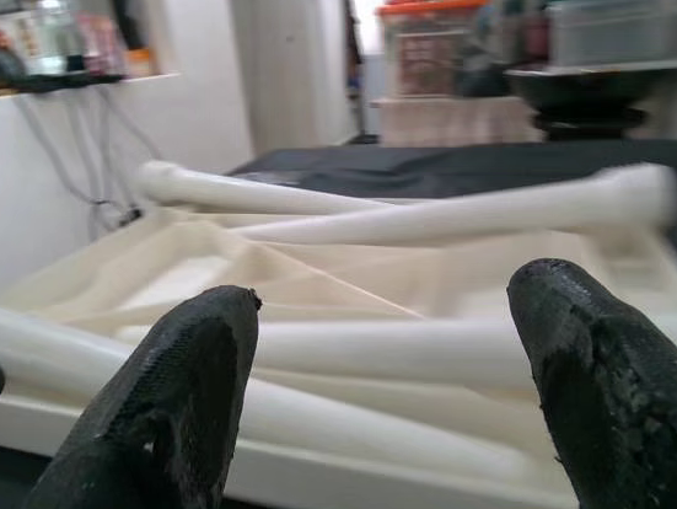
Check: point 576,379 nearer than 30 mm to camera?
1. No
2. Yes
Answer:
1
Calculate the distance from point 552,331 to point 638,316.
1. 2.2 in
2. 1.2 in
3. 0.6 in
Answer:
3
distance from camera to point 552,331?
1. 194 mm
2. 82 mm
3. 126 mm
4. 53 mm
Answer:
2
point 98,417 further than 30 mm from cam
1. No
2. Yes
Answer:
2
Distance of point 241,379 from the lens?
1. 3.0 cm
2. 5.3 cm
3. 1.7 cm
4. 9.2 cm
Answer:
4
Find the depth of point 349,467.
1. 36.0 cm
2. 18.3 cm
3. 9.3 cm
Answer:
2
